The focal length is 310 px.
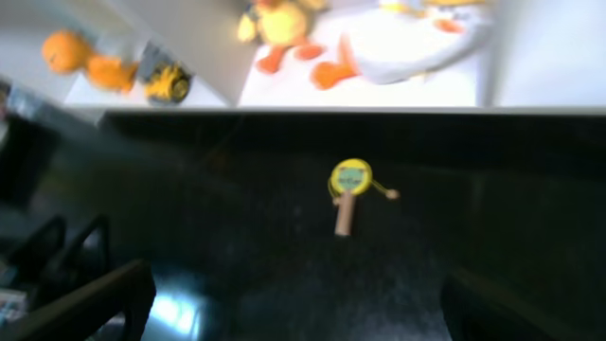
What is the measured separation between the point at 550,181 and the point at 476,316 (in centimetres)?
32.8

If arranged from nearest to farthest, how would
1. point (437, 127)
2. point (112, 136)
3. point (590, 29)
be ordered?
point (590, 29) < point (437, 127) < point (112, 136)

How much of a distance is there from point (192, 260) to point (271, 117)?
0.861 ft

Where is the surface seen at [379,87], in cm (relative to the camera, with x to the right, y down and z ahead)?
(8.7, -9.6, 34.6)

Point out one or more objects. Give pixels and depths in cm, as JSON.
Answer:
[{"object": "rattle drum", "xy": [348, 194], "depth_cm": 39.7}]

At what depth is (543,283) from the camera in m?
0.296

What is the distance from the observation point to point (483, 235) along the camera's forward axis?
33.3 centimetres

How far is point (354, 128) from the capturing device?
0.447m

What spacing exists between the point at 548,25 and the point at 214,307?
508mm

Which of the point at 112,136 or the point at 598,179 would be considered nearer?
the point at 598,179

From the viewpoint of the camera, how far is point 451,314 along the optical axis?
0.093 m

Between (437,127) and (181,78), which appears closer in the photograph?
(437,127)

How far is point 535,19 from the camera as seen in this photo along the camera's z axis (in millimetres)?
300

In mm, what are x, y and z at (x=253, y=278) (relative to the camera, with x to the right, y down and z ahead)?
(-67, 146, 429)

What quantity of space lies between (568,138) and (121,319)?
0.425m

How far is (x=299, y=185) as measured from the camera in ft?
1.483

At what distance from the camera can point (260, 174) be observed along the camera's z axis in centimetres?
48.9

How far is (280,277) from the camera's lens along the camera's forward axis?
41.2cm
